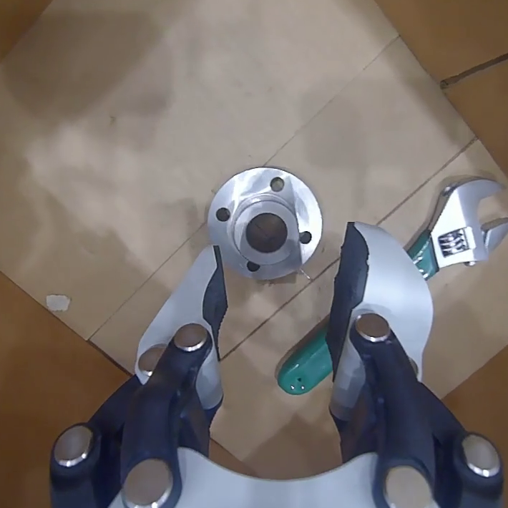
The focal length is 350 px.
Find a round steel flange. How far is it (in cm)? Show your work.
Position in the image: (265, 215)
Edges: (217, 191), (311, 254)
Apparent size = sqrt((311 - 217)**2 + (254 - 191)**2) = 113 px
Real size ~ 5.6 cm
Depth = focal length * real size / apparent size = 350 * 5.6 / 113 = 17.3 cm
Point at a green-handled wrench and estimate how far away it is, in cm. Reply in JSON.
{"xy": [456, 236], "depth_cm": 17.2}
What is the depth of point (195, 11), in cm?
14.9
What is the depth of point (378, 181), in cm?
17.2
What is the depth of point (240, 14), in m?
0.150
